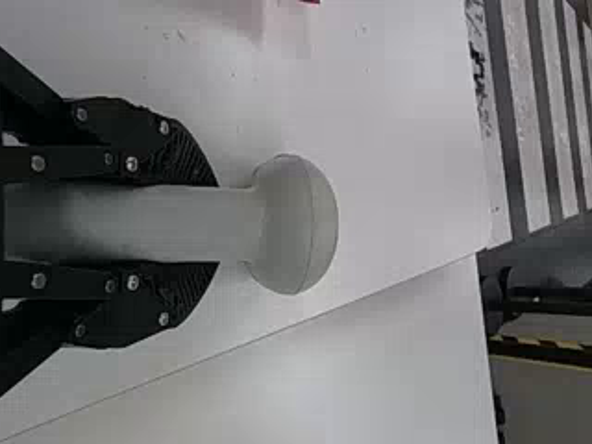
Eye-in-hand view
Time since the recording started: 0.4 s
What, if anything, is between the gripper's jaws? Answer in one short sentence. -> A pale grey object with a straight shaft and a rounded, mushroom-like end is between the jaws.
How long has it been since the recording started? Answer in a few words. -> 0.4 seconds
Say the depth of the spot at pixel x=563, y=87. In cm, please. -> 357.4 centimetres
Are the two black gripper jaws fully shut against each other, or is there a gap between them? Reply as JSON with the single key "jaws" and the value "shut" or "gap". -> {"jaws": "gap"}
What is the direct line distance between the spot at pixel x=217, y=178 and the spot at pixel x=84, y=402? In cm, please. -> 12.6 centimetres
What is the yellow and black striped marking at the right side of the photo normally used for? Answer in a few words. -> Warning of a hazard
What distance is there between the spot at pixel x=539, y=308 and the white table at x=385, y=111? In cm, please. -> 194.8 centimetres
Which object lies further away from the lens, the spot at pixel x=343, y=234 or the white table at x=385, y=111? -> the white table at x=385, y=111
